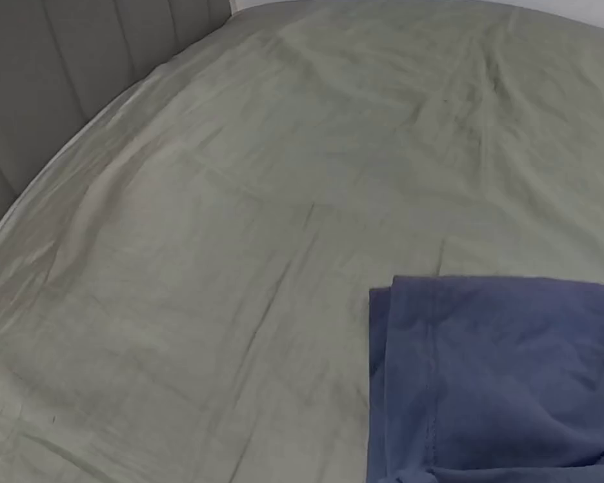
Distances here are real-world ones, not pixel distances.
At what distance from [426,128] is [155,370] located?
0.256m

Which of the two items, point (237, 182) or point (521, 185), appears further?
point (237, 182)

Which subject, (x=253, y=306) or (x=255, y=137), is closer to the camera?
(x=253, y=306)

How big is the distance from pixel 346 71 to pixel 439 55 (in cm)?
12.9

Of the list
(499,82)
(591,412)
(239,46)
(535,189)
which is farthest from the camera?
(239,46)

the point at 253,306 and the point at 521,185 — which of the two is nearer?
the point at 253,306

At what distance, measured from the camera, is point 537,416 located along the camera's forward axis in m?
0.112

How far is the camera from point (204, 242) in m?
0.233

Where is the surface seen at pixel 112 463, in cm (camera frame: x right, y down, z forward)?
(-10.0, 9.7, 14.5)

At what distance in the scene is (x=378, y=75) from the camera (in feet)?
1.240

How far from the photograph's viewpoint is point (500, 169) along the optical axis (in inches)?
9.19

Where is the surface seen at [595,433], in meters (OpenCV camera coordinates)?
(0.120, 0.076, 0.101)

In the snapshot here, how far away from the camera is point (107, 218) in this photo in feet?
0.944

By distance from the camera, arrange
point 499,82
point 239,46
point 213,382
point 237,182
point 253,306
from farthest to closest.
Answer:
point 239,46, point 499,82, point 237,182, point 253,306, point 213,382

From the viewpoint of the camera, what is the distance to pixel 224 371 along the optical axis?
0.166m

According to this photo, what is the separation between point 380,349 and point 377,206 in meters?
0.099

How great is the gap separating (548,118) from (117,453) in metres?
0.410

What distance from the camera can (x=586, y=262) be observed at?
165mm

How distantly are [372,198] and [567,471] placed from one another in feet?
0.611

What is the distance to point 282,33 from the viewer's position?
590 mm

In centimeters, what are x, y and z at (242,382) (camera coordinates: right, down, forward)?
(-2.9, 6.2, 16.0)

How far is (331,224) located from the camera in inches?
8.68

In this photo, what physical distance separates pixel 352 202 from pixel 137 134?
0.288 metres
